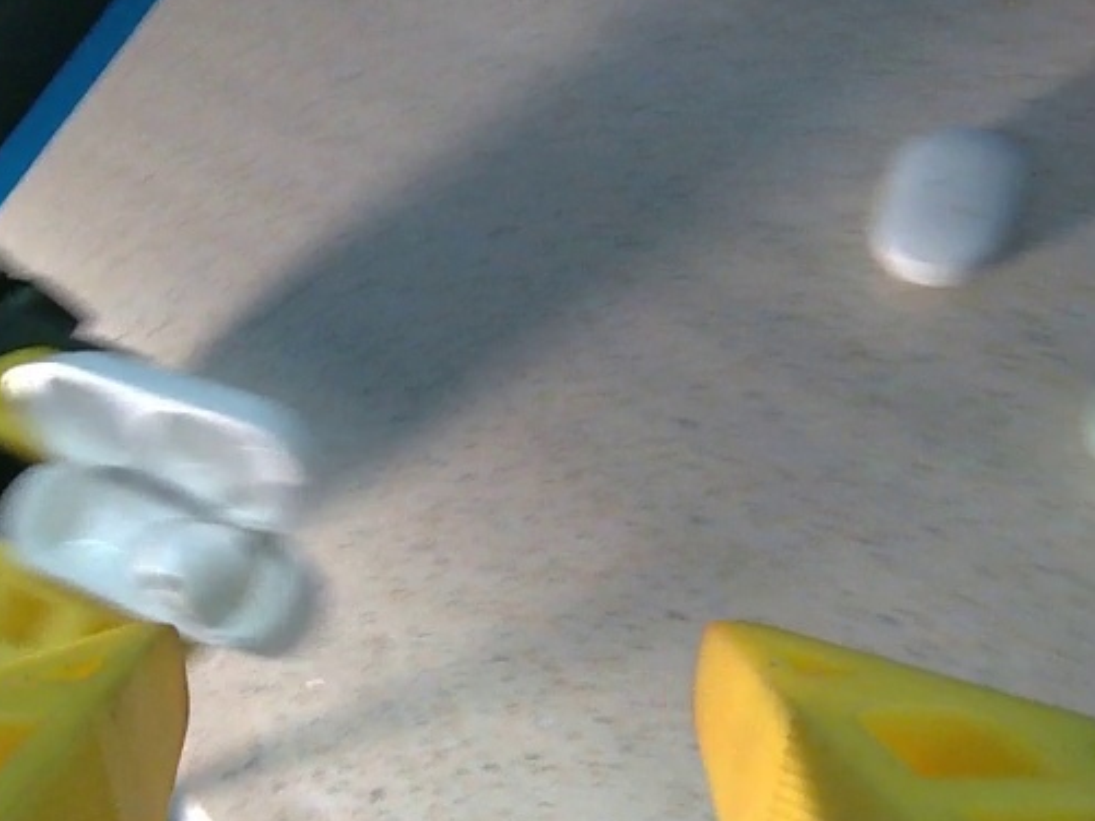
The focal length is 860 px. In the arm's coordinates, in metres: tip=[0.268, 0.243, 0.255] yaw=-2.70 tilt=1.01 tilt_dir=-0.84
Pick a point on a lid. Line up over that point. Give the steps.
Lid: at (99, 407)
Spot straight below the gripper: (739, 753)
Error right in the image ≈ -0.068 m
Error up in the image ≈ 0.048 m
Image right, in the arm's axes = (cos(yaw), sin(yaw)) = (cos(-2.70), sin(-2.70)) = (-0.904, -0.427)
Image up, in the arm's axes = (-sin(yaw), cos(yaw)) = (0.427, -0.904)
Move = error right × image right + error up × image up = -0.068 × (-0.904, -0.427) + 0.048 × (0.427, -0.904) = (0.082, -0.014) m
New position = tip + move = (0.268, 0.243) + (0.082, -0.014) = (0.350, 0.229) m
Distance to move = √(0.082² + (-0.014)²) = 0.083 m
Lined up to begin with (within 0.02 m)? 0.083 ≥ 0.02, so no
